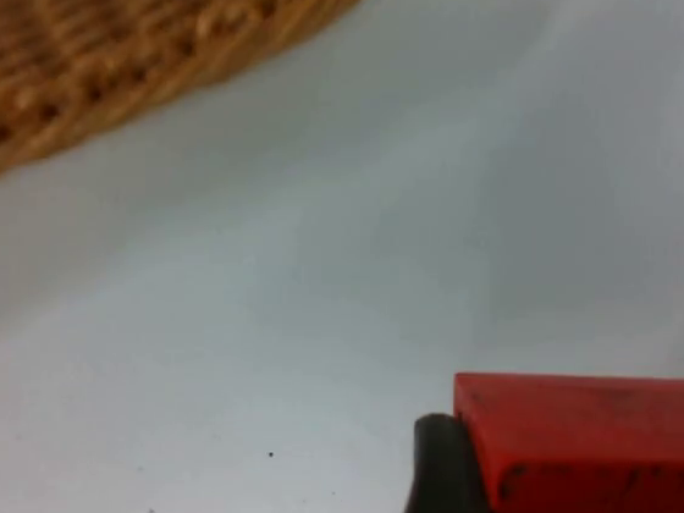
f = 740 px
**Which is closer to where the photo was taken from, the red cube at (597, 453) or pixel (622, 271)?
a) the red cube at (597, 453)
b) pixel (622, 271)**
a

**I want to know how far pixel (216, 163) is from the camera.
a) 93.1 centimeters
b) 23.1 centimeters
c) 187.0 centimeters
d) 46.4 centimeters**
b

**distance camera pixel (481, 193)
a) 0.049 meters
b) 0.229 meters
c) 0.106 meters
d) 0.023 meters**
b

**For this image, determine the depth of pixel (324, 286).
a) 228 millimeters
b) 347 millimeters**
a

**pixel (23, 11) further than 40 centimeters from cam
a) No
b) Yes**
a

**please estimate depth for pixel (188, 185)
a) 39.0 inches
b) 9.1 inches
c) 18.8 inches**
b

